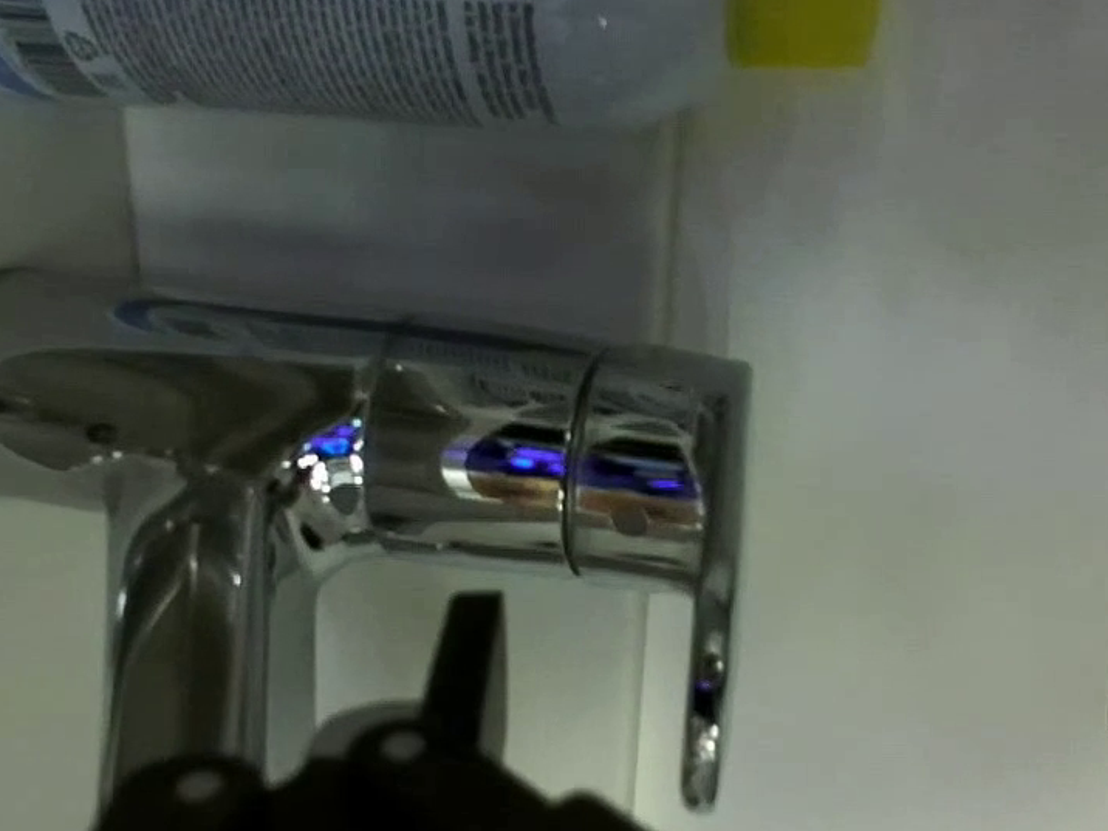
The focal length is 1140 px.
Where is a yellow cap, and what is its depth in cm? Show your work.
Location: (780, 20)
Endpoints: (732, 6), (878, 6)
Apparent span = 878 - 732 = 146 px
True span ≈ 2.9 cm
Distance from the camera = focal length * true span / apparent span = 1140 * 2.9 / 146 = 22.6 cm
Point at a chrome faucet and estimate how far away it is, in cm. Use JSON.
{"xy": [285, 443], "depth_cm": 24.3}
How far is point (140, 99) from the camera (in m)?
0.258
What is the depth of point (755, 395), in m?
0.314
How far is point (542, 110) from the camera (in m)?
0.231
